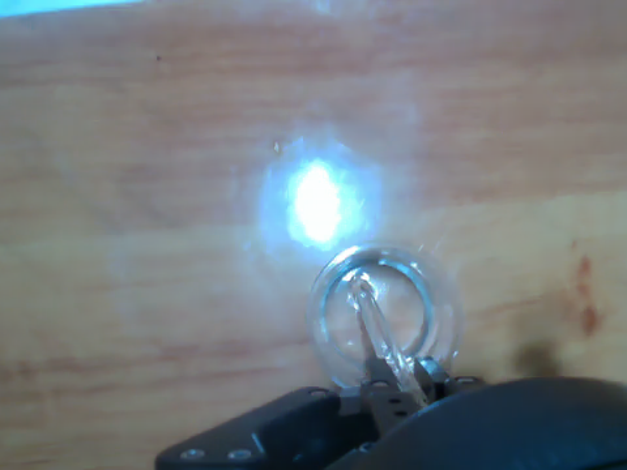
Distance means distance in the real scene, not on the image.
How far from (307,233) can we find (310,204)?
20mm

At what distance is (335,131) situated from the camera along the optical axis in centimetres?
41.6

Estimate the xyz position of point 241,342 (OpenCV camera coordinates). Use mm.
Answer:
(-50, 75, 407)

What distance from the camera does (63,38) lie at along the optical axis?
1.405ft

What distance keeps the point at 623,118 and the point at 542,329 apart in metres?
0.154

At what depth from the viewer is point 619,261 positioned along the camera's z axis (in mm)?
404

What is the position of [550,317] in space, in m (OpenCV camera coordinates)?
(0.160, 0.056, 0.403)

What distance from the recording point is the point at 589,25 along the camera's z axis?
0.413 m

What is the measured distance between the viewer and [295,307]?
0.408 metres

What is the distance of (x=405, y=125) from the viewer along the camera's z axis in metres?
0.414

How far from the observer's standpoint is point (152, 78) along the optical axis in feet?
1.390

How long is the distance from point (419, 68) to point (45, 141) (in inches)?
10.72

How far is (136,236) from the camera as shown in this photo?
0.415 meters

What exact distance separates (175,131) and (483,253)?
232mm

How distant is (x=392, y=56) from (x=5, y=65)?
28.0 centimetres

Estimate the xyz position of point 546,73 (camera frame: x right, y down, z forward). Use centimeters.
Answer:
(16.0, -11.1, 41.3)

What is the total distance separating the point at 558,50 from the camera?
16.27 inches

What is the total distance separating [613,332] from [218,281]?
26.9 cm
